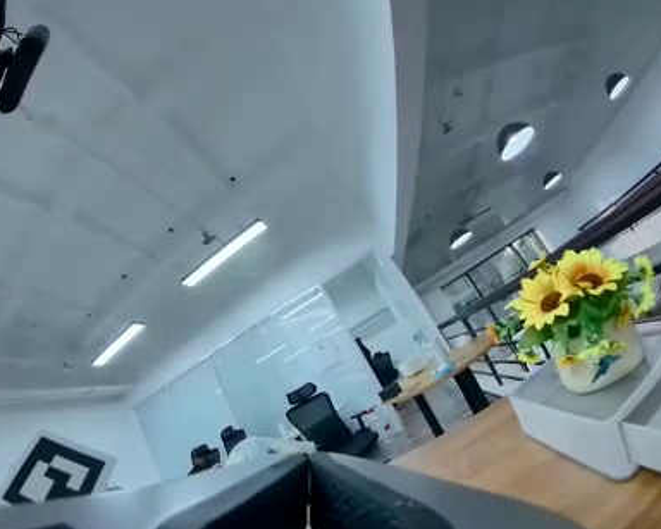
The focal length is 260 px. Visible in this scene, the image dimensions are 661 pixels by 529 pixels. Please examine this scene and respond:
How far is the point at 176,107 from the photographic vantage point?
2.208 m

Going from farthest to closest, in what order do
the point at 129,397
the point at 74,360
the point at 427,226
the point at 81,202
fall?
the point at 427,226, the point at 129,397, the point at 74,360, the point at 81,202

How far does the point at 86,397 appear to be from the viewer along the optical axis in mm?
3247

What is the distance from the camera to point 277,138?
3.134 meters

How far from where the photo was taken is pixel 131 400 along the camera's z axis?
3854mm

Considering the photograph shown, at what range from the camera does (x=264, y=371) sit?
3.574 meters

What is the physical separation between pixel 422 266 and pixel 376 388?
322.0 centimetres

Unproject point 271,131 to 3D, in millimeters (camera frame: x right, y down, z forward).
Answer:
(-664, -1592, 3012)

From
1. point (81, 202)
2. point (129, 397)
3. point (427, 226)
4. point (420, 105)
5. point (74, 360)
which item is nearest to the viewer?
point (420, 105)

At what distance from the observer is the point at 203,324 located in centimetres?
402.8

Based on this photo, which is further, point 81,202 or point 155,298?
point 155,298

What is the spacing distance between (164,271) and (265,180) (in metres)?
2.096

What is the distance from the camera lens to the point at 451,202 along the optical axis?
560.3 cm

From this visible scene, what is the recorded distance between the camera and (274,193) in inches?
147.21

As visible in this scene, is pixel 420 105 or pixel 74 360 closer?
pixel 420 105

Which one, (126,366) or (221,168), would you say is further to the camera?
(126,366)

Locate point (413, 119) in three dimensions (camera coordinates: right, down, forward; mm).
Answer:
(553, -970, 1686)

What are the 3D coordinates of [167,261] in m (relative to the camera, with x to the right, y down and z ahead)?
(-2.441, -0.144, 3.558)

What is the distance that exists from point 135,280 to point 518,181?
776.2 centimetres

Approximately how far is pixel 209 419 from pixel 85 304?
2801 mm

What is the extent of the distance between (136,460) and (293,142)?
5899mm

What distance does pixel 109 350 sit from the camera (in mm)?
2878

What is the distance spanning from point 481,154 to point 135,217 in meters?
5.708
